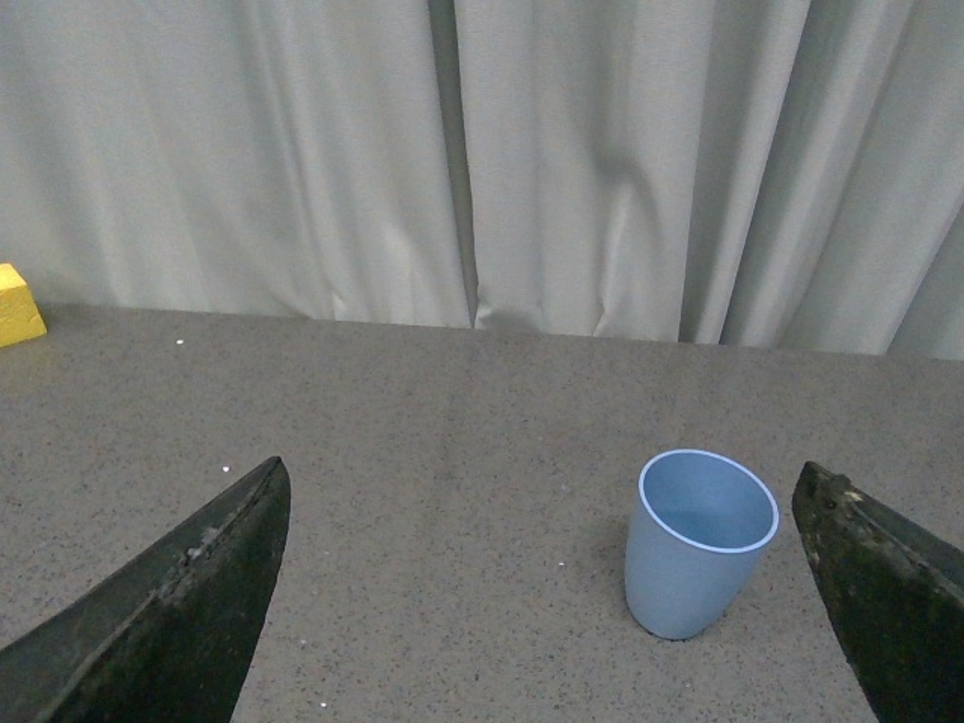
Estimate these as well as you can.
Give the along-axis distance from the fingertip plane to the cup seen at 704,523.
approx. 7.9 inches
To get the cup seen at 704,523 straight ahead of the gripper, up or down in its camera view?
down
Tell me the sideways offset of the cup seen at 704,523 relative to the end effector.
right 5.2 inches
